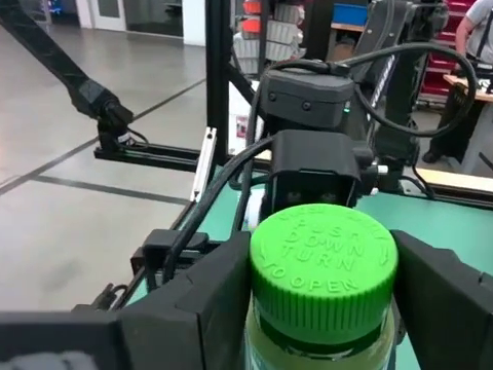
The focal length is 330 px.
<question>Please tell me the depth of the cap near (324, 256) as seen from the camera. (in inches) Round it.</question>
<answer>I'd say 4 inches.</answer>
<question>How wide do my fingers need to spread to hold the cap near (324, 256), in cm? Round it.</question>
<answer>That'd be about 4 centimetres.</answer>
